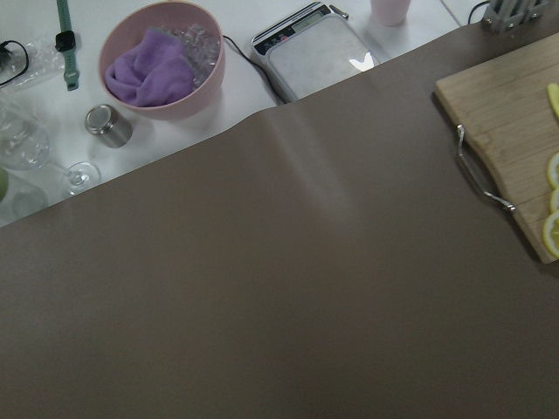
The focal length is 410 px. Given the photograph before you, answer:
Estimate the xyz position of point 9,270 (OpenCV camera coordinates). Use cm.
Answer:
(-34.4, 7.4, 51.4)

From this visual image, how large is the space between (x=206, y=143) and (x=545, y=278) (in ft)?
1.362

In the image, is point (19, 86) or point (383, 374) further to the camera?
point (19, 86)

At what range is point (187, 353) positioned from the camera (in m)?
0.449

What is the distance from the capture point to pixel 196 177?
514mm

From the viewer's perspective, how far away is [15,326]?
490mm

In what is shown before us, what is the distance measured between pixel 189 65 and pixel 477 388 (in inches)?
20.98

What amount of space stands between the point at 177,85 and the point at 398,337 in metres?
0.435

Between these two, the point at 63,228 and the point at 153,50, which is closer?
the point at 63,228

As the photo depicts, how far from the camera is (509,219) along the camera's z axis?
44.0cm

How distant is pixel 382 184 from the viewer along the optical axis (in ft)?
1.558

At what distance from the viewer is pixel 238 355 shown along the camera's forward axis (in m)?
0.440

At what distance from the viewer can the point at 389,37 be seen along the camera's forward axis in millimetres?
658

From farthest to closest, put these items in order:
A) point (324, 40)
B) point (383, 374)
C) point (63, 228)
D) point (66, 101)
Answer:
point (66, 101) → point (324, 40) → point (63, 228) → point (383, 374)

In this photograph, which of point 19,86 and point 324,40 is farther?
point 19,86

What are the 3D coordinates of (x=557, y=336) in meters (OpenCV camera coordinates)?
(0.274, 0.123, 0.398)

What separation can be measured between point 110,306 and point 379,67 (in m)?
0.445

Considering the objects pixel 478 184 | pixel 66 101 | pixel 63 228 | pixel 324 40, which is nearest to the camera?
pixel 478 184

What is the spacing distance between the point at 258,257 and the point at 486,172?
27.6cm

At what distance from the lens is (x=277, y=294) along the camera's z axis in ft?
1.490

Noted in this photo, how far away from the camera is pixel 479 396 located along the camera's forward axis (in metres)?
0.393

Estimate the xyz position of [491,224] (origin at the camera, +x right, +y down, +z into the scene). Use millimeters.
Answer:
(230, 14, 442)

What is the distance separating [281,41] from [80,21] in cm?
41.8
